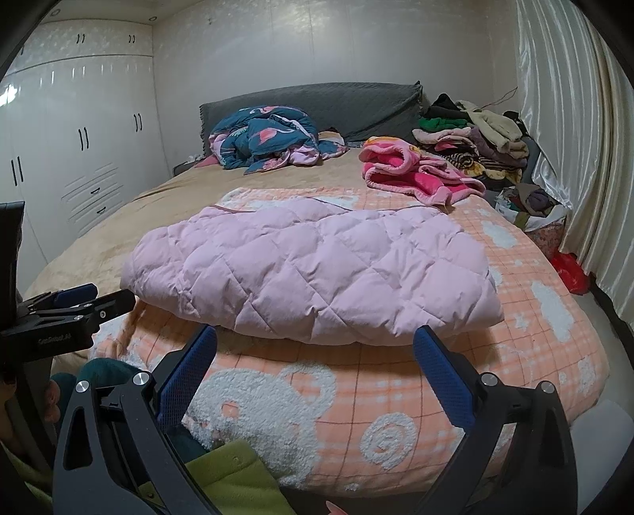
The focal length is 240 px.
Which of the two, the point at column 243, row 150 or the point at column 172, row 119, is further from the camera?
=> The point at column 172, row 119
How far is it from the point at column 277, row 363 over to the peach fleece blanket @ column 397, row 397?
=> 157 mm
